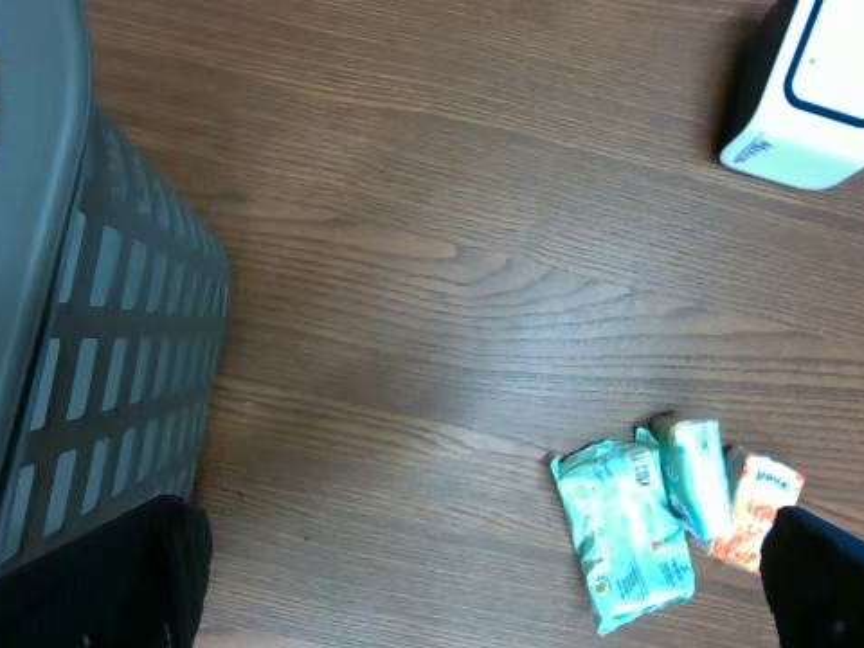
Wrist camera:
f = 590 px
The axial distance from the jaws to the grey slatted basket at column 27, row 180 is 6 cm.
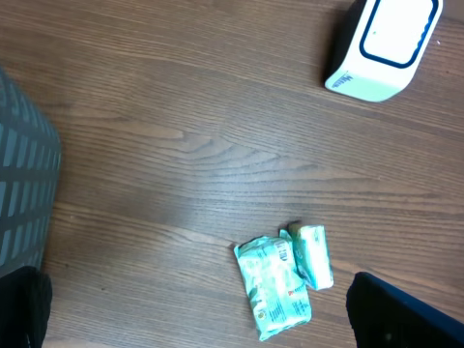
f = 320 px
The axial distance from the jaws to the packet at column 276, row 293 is 21 cm.
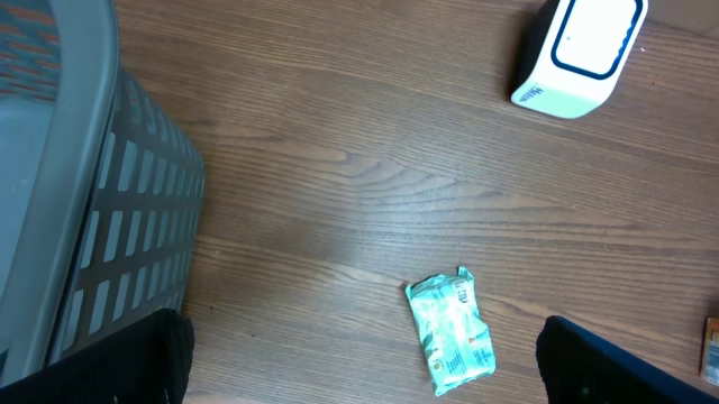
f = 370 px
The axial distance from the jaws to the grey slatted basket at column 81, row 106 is 6 cm.
